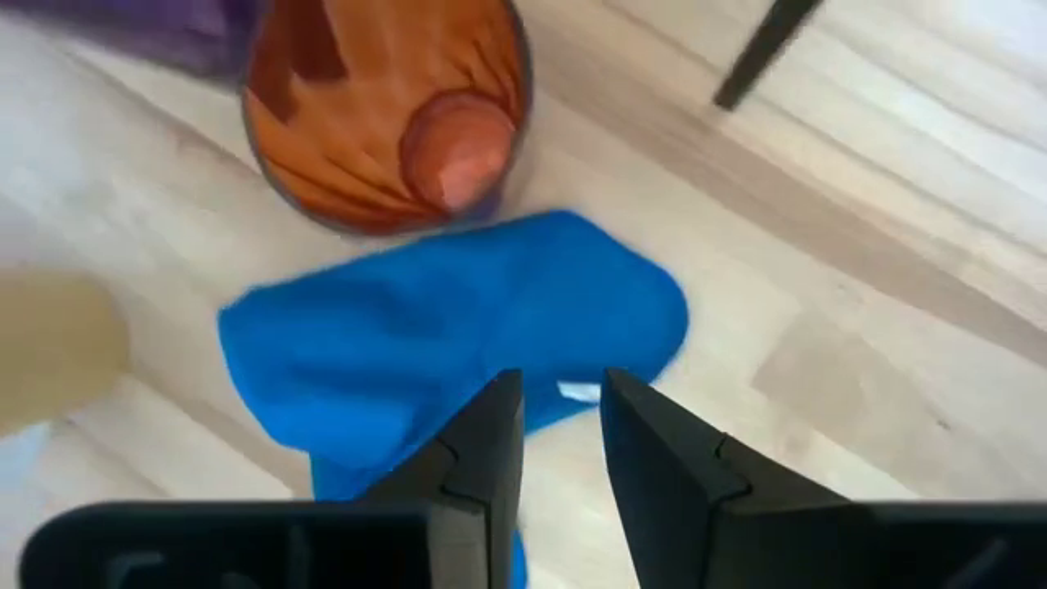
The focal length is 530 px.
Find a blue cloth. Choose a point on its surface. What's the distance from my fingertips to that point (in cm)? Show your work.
Where the fingertips would meet: at (569, 386), depth ≈ 10.9 cm
Blue cloth: at (365, 344), depth ≈ 24.9 cm
Forward = object depth - fingertip depth = 24.9 - 10.9 = 14.0 cm
Right of the fingertips ≈ -8.3 cm
Down from the fingertips ≈ 0.4 cm
Straight-line distance = √(forward² + right² + down²) = √(14.0² + (-8.3)² + 0.4²) = 16.3 cm
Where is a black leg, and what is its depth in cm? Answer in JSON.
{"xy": [746, 64], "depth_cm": 19.7}
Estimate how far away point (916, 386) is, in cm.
24.6
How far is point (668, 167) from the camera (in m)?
0.253
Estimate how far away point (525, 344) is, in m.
0.262
